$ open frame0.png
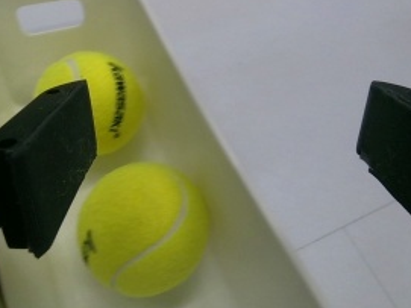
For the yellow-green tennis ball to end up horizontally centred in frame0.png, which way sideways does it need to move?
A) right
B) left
A)

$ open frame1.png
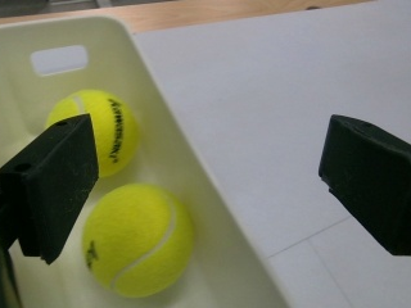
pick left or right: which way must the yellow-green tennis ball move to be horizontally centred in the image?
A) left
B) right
B)

